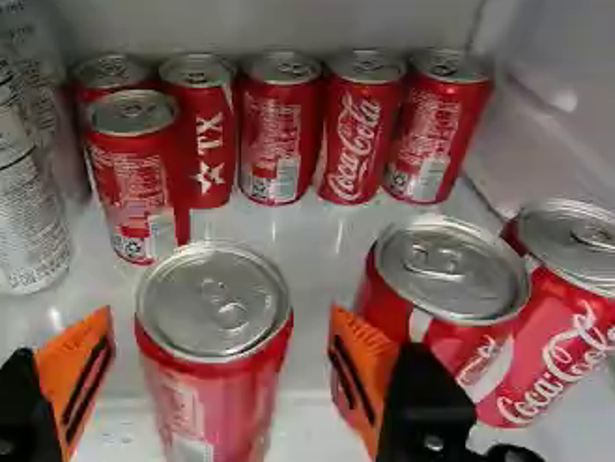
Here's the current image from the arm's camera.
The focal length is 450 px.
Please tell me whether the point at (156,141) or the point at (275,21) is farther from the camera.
the point at (275,21)
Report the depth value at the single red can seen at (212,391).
14.2 cm
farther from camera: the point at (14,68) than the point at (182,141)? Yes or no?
no
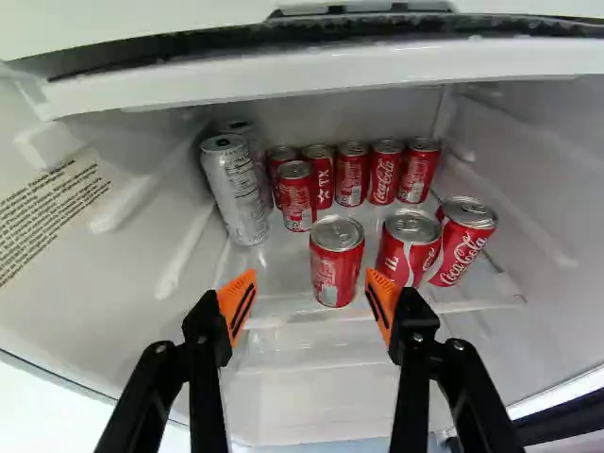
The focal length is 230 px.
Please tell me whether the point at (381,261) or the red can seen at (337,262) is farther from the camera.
the point at (381,261)
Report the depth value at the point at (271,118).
36.4 cm
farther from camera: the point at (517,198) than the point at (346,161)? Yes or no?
no
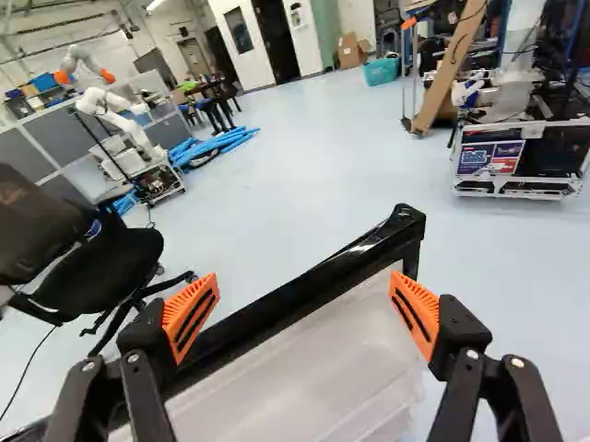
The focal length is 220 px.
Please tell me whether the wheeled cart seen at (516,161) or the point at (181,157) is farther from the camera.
the point at (181,157)
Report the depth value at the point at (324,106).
363.1 cm
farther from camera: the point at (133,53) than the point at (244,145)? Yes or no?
yes
